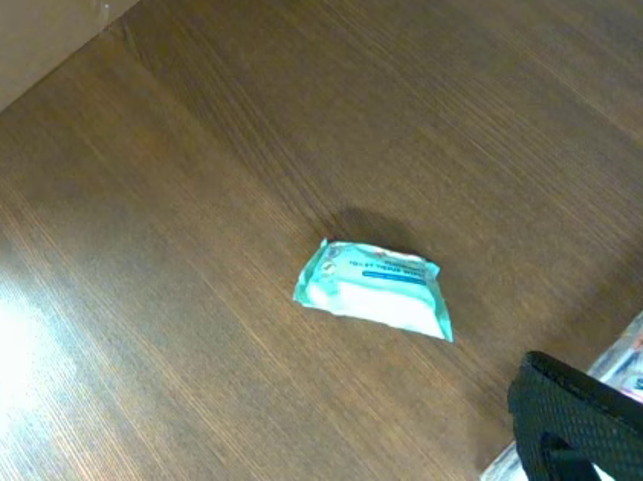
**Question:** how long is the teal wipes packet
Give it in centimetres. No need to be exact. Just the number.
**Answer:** 11

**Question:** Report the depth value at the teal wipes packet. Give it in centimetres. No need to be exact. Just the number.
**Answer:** 39

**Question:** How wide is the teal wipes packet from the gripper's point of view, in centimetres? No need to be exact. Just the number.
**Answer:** 6

